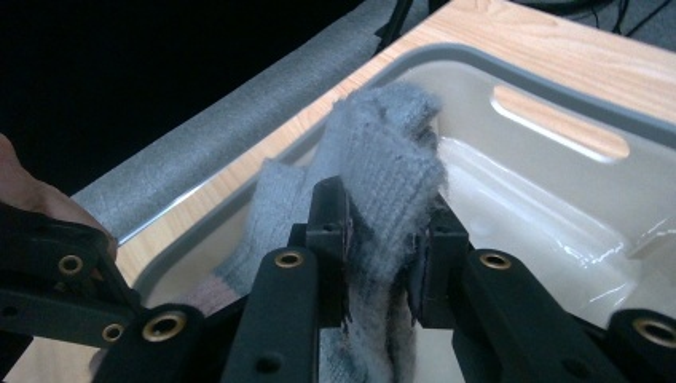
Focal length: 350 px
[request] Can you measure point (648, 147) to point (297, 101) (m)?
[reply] 1.147 m
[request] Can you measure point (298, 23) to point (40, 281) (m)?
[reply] 1.341 m
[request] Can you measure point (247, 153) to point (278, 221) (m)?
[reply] 0.208 m
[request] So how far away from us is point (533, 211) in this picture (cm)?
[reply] 24.2 cm
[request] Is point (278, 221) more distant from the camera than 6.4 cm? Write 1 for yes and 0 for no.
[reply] 1
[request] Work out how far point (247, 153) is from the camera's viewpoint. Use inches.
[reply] 13.7 in
